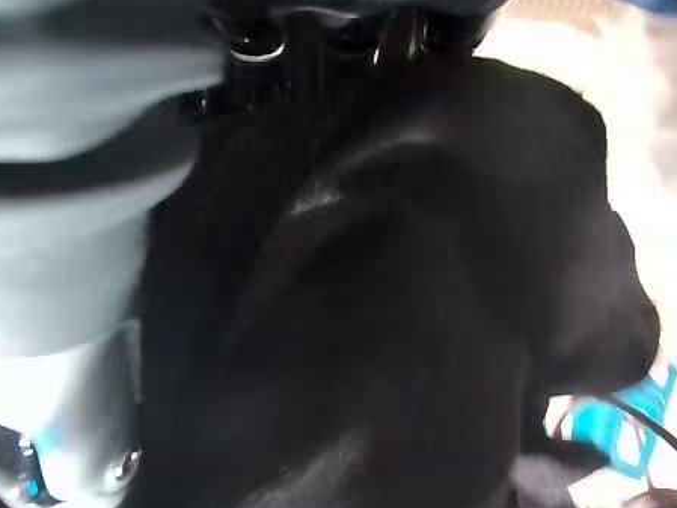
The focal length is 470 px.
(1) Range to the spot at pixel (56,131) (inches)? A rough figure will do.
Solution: The camera is 2 inches from the spot at pixel (56,131).
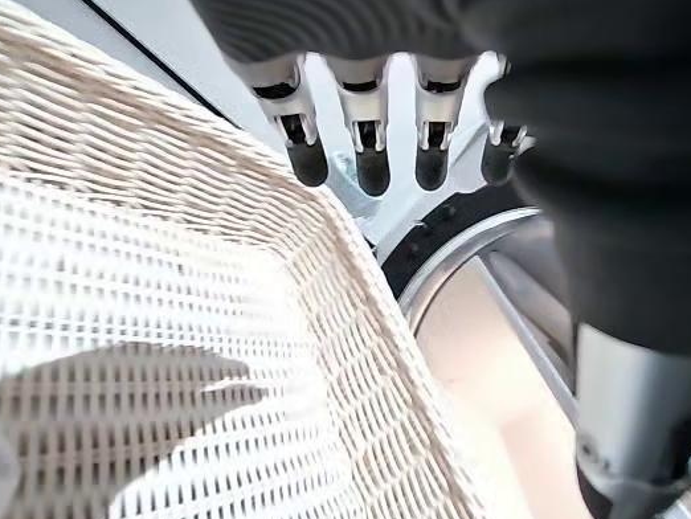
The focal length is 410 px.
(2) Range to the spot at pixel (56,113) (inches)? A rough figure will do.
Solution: The camera is 9 inches from the spot at pixel (56,113).
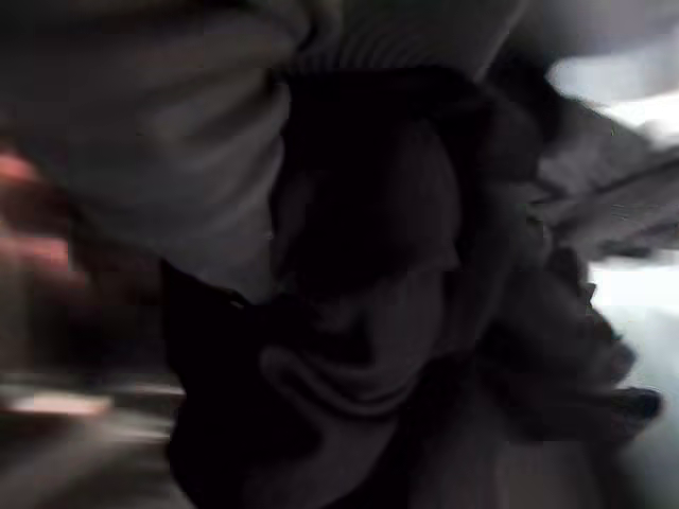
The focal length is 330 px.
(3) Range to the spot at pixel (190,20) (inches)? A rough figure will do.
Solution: The camera is 2 inches from the spot at pixel (190,20).
